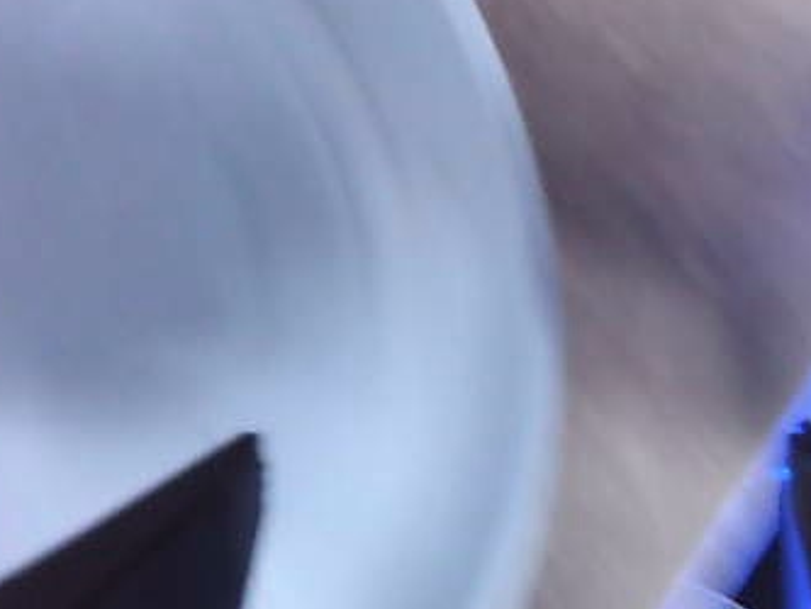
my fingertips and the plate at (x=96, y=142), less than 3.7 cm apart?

No

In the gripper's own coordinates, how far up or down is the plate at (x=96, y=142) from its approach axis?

2.8 cm up

